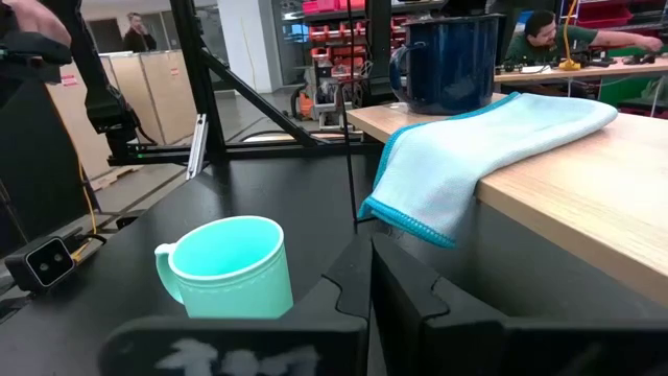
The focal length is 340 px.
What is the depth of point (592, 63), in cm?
188.6
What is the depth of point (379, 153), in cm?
71.3
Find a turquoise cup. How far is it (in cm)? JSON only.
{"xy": [248, 281], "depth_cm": 23.5}
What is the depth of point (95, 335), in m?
0.314
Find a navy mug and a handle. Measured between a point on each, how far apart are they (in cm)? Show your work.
Navy mug: pixel (451, 43), depth ≈ 31.1 cm
Handle: pixel (161, 256), depth ≈ 28.7 cm
Gap across the image ≈ 32.0 cm
Depth gap = 31.1 - 28.7 = 2.4 cm
Distance = √(gap across the image² + depth gap²) = √(32.0² + 2.4²) = 32.1 cm
